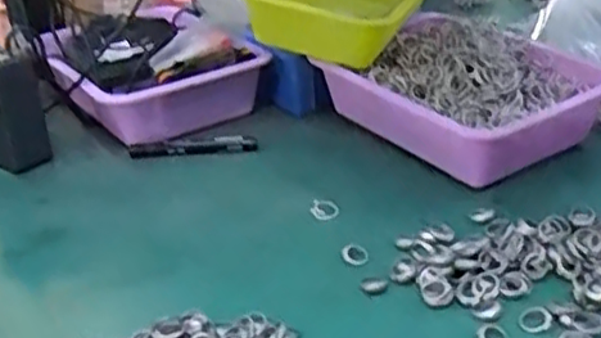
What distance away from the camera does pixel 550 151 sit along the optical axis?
2.714ft

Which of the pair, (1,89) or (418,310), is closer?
(418,310)

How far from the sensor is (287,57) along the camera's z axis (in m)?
0.96

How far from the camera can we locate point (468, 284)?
2.123 ft

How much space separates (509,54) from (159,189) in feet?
1.34

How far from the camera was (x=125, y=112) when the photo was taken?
35.16 inches

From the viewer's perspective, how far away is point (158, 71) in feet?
3.01

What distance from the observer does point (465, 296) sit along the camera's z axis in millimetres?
638

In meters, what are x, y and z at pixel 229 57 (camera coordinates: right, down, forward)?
(-0.084, -0.131, 0.944)

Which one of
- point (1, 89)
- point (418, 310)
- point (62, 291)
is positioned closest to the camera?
point (418, 310)

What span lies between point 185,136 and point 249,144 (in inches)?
3.99

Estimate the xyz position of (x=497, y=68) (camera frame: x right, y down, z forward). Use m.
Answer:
(0.213, -0.108, 0.866)

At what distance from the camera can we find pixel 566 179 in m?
0.81

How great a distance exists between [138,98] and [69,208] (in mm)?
153

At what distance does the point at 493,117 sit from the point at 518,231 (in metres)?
0.15

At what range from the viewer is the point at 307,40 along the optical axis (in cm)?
90.8

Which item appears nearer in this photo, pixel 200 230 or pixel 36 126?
pixel 200 230

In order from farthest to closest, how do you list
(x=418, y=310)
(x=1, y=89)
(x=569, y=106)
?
(x=1, y=89), (x=569, y=106), (x=418, y=310)

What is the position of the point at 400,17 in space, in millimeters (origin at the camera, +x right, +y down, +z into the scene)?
(113, -172, 910)

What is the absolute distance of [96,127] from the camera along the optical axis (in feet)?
3.25

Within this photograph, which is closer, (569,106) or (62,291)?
(62,291)

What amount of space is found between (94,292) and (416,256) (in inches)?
11.11

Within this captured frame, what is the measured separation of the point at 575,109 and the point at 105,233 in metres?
0.48
